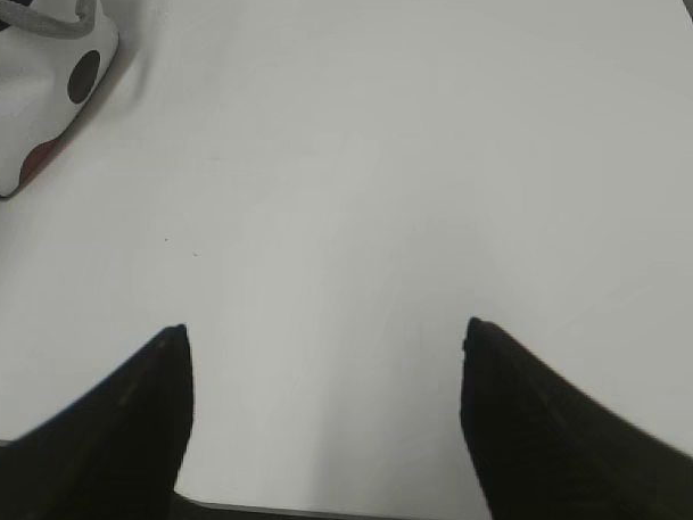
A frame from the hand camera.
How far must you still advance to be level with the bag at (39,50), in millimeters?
It's 347mm.

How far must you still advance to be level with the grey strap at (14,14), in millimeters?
It's 312mm.

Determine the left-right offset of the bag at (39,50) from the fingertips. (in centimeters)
20.6cm to the left.

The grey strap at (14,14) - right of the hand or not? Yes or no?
no

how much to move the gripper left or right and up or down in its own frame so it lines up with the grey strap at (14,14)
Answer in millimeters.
It's 202mm to the left and 59mm up.

